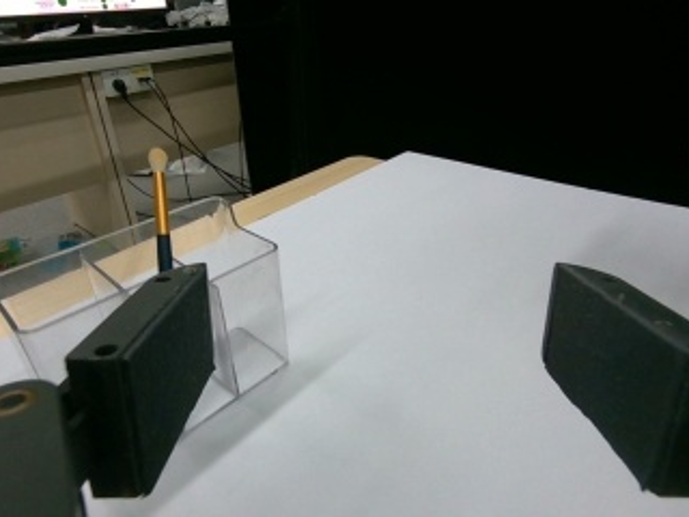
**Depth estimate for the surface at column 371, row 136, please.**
~53 inches.

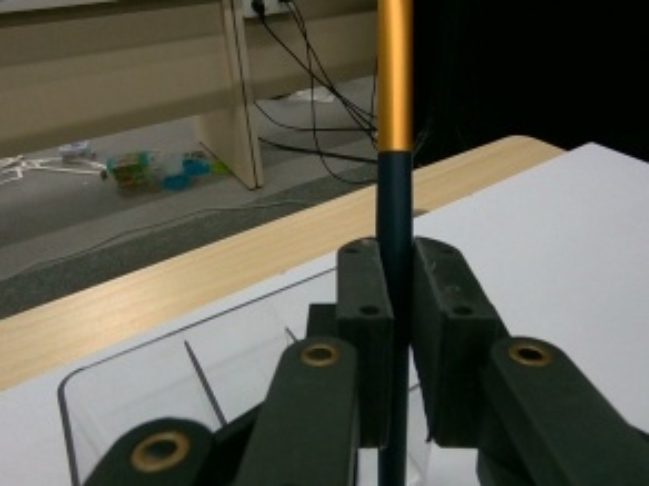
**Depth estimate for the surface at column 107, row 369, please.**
~7 inches.

